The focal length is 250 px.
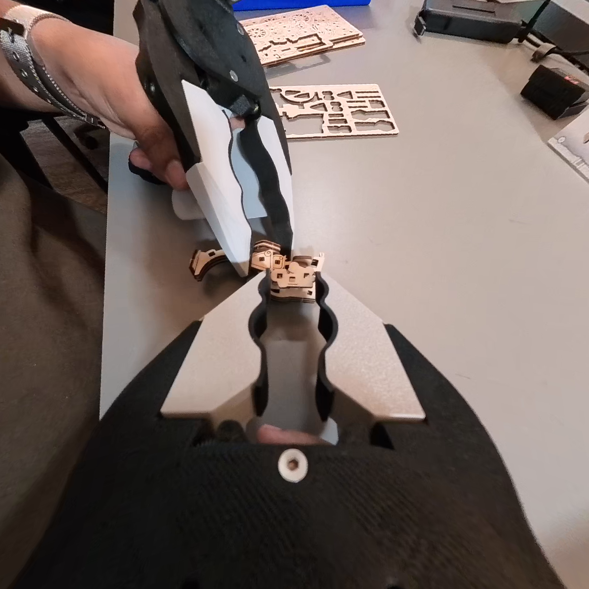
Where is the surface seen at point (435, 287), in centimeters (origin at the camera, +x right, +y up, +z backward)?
(10.6, 0.5, -18.6)

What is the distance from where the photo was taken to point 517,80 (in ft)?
1.018

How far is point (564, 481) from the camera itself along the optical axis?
13.7cm

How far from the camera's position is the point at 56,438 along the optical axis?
13.4cm

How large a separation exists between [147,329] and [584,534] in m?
0.270

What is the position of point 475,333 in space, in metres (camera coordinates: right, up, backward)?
(0.125, -0.027, -0.171)

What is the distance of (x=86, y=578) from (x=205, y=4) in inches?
8.83

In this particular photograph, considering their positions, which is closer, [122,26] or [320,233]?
[320,233]

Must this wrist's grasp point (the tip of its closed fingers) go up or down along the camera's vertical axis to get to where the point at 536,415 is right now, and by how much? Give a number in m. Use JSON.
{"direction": "down", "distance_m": 0.088}

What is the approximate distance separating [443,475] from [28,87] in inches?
12.45

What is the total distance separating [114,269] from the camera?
0.183 metres

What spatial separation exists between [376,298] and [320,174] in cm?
13.2

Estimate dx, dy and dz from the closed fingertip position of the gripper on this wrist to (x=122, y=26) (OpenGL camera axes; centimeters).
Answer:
(-23.0, 34.4, -17.9)

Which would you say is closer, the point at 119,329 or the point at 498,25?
the point at 119,329

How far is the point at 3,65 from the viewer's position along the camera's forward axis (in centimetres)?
17.2

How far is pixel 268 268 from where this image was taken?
0.463ft

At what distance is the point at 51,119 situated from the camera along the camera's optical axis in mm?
650

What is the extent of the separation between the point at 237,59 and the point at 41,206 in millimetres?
198

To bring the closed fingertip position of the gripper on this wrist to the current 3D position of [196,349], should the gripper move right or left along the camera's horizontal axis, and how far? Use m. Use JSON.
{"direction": "left", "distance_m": 0.032}

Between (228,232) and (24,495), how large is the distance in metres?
0.165

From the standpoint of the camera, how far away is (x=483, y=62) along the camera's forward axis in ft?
1.070

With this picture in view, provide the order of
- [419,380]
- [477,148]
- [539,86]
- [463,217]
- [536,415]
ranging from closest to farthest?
[419,380] < [536,415] < [463,217] < [477,148] < [539,86]

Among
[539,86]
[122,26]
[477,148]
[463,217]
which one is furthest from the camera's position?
[122,26]

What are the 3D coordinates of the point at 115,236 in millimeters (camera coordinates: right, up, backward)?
(-141, 45, -194)

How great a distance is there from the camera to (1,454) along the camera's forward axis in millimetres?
120

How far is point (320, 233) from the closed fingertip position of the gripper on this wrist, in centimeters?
6.6
